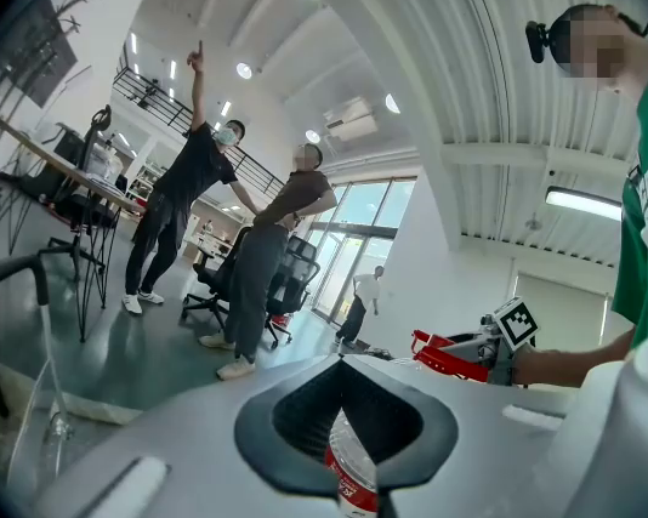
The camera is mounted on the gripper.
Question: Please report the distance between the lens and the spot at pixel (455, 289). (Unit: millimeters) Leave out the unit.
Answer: 2565

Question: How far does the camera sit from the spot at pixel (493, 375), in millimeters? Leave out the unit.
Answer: 190

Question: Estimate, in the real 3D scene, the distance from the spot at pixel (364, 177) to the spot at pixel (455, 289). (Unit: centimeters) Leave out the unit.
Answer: 434.3

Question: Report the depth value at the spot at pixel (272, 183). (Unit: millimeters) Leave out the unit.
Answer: 6432

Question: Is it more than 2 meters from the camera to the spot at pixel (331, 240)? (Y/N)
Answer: Y

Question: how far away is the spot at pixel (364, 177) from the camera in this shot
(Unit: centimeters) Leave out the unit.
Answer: 548.2

